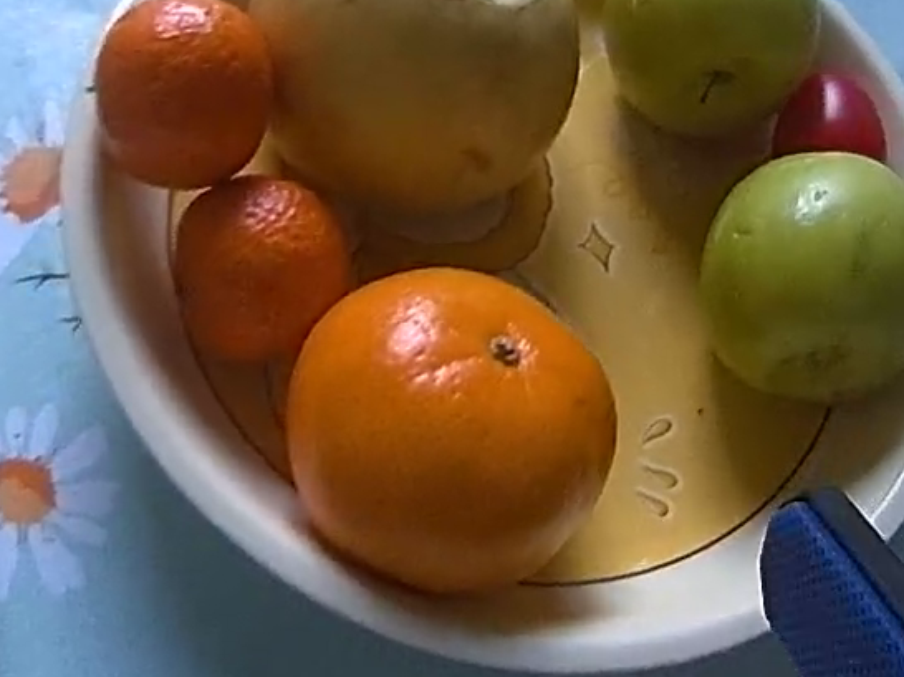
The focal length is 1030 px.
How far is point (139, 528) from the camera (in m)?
0.193
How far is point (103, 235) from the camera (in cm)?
18.7
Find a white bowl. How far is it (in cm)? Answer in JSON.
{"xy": [689, 606], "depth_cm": 16.8}
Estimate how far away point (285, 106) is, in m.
0.201
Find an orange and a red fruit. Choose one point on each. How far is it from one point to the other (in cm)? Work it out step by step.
Orange: at (449, 412), depth: about 15.7 cm
Red fruit: at (827, 113), depth: about 22.1 cm
Gap in the image plane: about 11.1 cm
Depth gap = 22.1 - 15.7 = 6.4 cm
Straight-line distance = sqrt(gap in the image plane^2 + depth gap^2) = sqrt(11.1^2 + 6.4^2) = 12.8 cm
